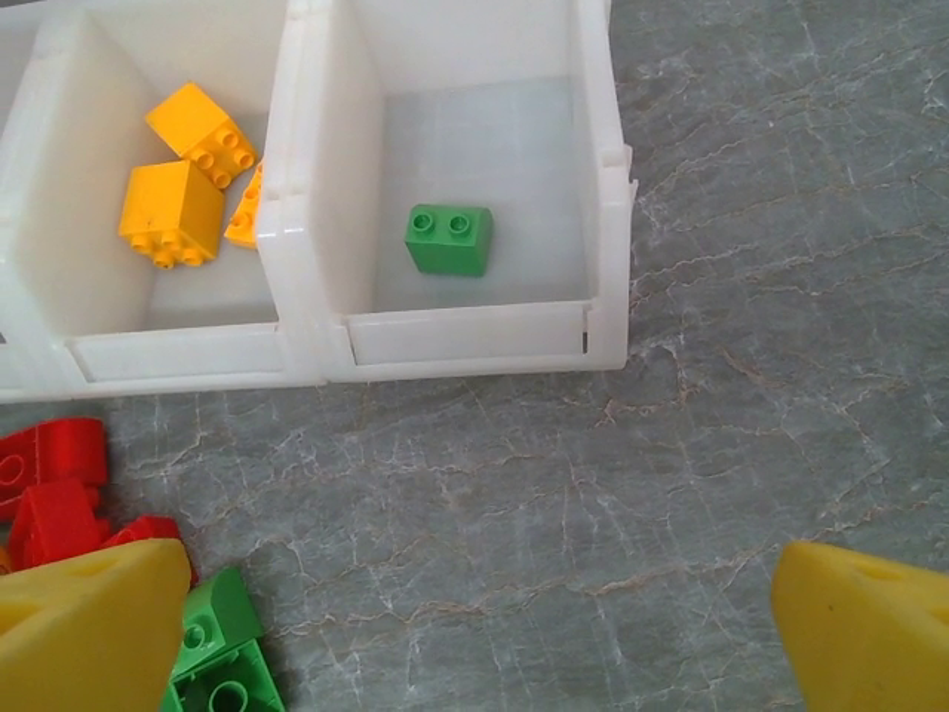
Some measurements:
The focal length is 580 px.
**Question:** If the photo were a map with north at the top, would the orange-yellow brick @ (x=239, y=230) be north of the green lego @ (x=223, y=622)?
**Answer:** yes

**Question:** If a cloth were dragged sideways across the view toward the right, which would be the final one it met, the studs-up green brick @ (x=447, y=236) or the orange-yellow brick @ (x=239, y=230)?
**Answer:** the studs-up green brick

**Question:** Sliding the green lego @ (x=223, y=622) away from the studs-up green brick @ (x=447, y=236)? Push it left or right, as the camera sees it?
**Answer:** left

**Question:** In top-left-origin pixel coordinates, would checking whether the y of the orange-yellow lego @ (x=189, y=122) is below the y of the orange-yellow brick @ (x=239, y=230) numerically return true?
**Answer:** yes

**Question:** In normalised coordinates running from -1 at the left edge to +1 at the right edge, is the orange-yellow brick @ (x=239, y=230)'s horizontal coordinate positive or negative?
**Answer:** negative

